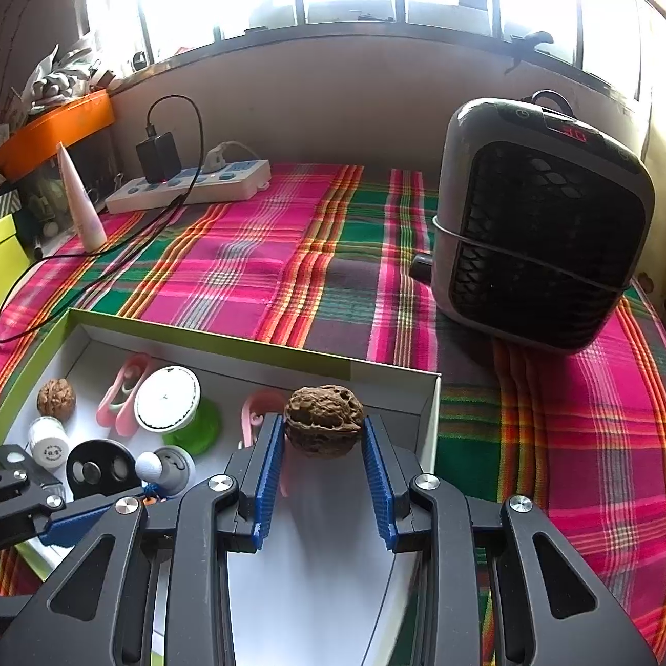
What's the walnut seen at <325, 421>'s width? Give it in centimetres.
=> 2.8 centimetres
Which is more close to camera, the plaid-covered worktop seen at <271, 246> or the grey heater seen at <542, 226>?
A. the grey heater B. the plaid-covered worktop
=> A.
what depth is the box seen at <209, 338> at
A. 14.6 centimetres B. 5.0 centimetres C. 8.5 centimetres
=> A.
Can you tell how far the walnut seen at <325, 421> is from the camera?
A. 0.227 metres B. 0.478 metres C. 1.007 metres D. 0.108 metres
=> D.
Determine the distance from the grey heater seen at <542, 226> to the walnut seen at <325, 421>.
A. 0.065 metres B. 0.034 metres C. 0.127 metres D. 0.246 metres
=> C.
